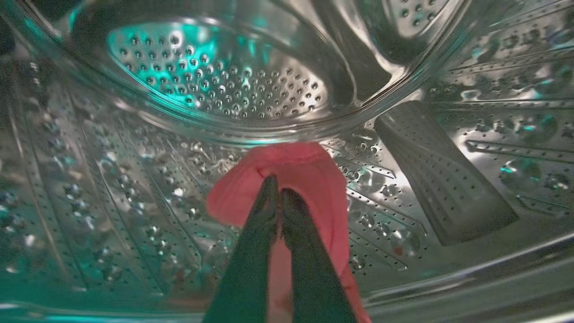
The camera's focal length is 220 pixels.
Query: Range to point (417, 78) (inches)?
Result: 11.6 inches
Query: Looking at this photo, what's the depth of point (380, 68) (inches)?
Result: 11.8 inches
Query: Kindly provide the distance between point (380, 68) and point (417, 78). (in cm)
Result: 5.1 centimetres
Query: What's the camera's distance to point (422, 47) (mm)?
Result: 271 millimetres
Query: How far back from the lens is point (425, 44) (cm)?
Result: 26.8 centimetres
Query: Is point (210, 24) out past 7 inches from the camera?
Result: yes
